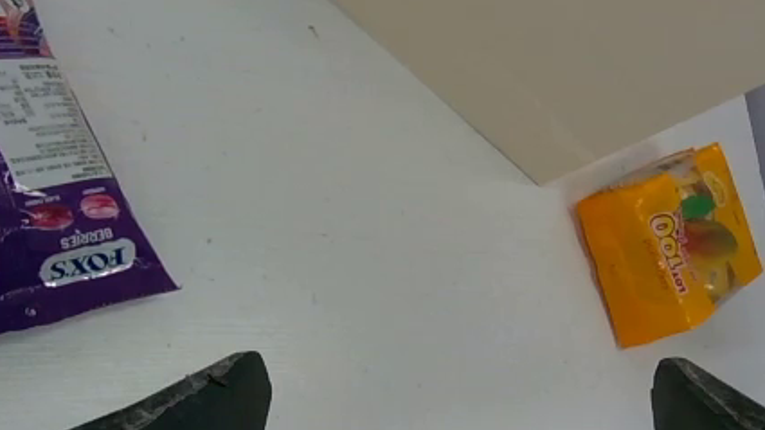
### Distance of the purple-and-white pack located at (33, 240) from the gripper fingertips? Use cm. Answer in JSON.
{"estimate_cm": 24.7}

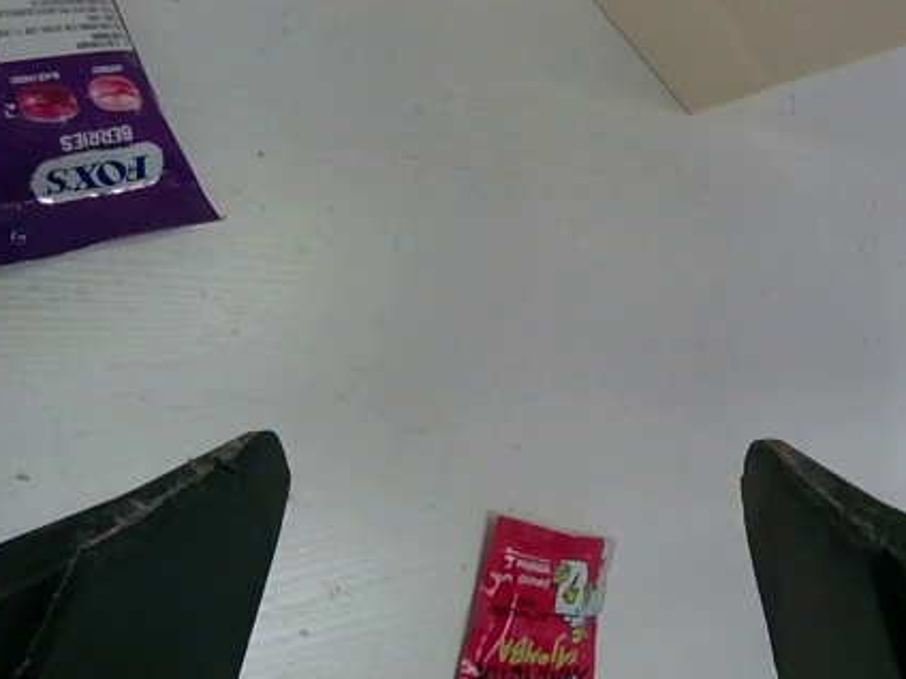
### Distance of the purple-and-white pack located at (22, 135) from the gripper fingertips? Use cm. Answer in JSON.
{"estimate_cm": 20.1}

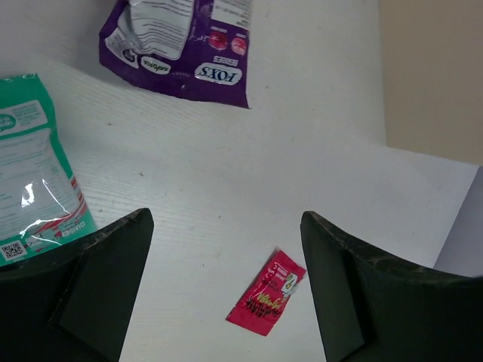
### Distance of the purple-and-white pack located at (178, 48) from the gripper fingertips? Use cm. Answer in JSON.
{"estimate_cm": 12.7}

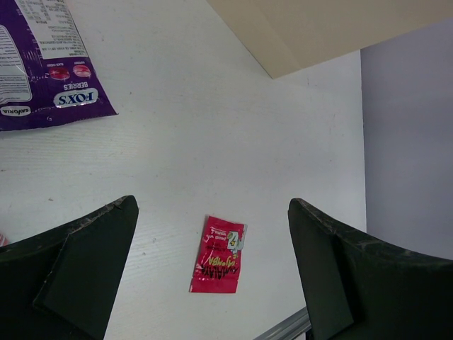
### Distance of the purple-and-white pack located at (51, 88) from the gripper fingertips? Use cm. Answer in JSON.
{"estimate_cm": 20.1}

